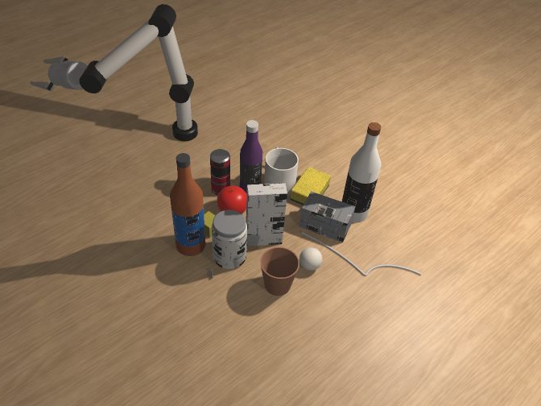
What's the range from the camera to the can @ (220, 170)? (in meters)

1.44

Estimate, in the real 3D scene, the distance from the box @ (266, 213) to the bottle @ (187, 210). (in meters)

0.19

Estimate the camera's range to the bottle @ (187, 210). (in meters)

1.25

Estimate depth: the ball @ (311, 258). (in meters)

1.32

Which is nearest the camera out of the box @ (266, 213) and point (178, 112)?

box @ (266, 213)

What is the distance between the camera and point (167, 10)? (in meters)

1.40

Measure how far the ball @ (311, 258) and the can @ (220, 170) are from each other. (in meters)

0.34

